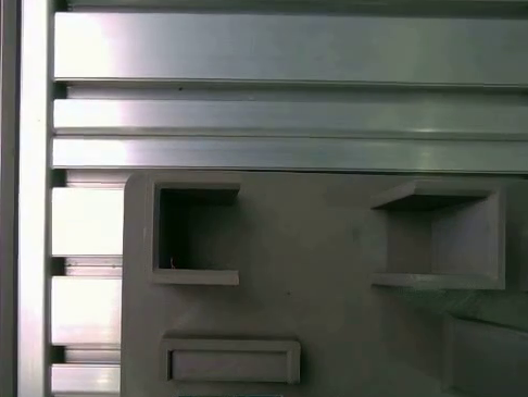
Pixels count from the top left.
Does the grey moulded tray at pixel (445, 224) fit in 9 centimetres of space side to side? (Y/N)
Y.
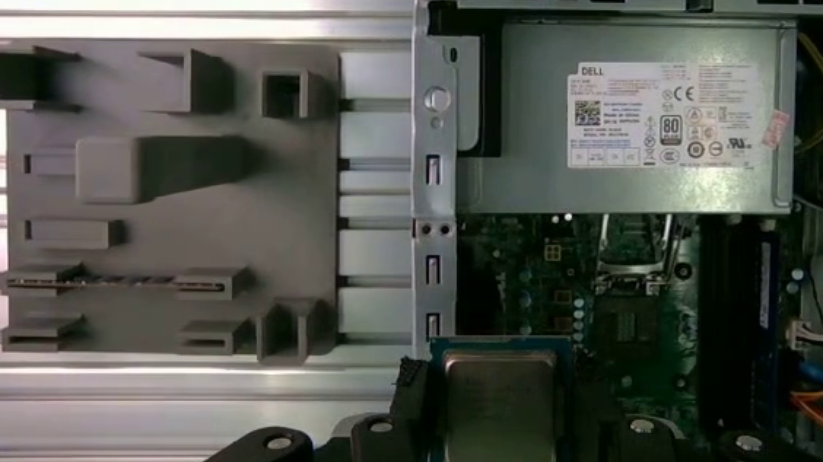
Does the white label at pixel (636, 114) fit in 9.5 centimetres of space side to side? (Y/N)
Y.
